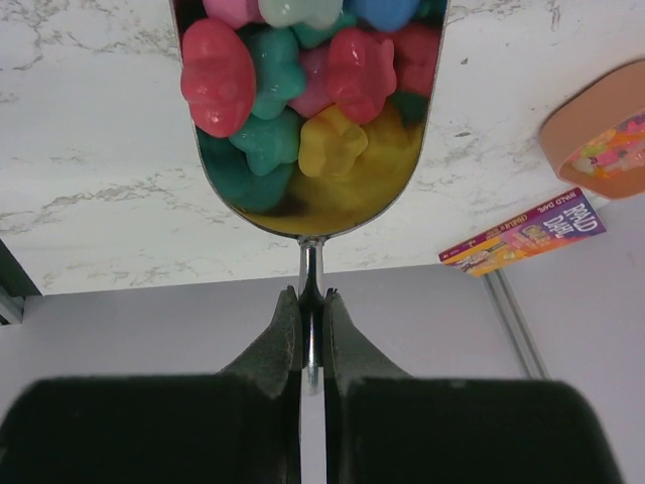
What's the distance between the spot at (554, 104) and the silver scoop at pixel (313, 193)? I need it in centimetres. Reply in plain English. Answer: The 3D distance between the spot at (554, 104) and the silver scoop at pixel (313, 193) comes to 29.3 centimetres.
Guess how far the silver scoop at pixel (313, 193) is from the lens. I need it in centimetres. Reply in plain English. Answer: Along the camera's viewing axis, the silver scoop at pixel (313, 193) is 12.1 centimetres out.
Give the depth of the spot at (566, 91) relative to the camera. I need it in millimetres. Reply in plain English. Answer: The spot at (566, 91) lies at roughly 306 millimetres from the camera.
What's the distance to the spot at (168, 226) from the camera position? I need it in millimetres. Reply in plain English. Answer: The spot at (168, 226) lies at roughly 354 millimetres from the camera.
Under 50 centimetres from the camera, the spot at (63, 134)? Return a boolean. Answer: true
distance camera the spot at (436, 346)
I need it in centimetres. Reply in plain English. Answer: In camera coordinates, the spot at (436, 346) has a depth of 61.7 centimetres.
